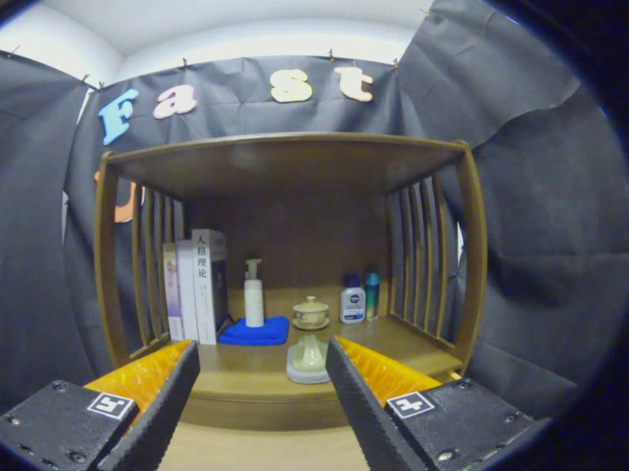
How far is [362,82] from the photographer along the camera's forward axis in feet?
3.398

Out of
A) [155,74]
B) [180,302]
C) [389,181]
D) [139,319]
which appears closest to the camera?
[139,319]

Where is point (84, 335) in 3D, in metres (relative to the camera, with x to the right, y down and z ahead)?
(-0.991, 0.519, 0.675)

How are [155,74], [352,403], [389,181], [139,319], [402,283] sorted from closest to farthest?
1. [352,403]
2. [139,319]
3. [389,181]
4. [402,283]
5. [155,74]

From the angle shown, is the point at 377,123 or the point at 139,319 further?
the point at 377,123

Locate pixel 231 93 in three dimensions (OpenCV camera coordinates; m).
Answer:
(-0.345, -0.773, 0.954)

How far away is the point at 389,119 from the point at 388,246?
2.591ft

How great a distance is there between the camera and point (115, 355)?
0.228 metres

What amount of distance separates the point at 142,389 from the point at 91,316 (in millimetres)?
1129

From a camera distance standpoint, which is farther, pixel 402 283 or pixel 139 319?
pixel 402 283

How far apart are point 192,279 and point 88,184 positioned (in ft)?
2.948

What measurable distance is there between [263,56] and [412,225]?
1.223m

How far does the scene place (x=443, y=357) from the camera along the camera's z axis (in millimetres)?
342

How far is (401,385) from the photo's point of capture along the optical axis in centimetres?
8.8

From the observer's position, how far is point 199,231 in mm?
440

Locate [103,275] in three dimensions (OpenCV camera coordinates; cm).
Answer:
(-27.3, 5.9, 24.2)

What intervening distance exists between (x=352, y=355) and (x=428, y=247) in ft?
1.316

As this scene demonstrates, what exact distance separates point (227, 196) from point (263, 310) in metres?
0.334

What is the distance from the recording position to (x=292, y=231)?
61.8 cm

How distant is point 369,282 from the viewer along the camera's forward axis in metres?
0.605

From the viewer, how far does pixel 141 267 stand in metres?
0.387

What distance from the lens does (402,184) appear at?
541 millimetres

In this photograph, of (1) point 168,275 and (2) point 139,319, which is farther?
(1) point 168,275
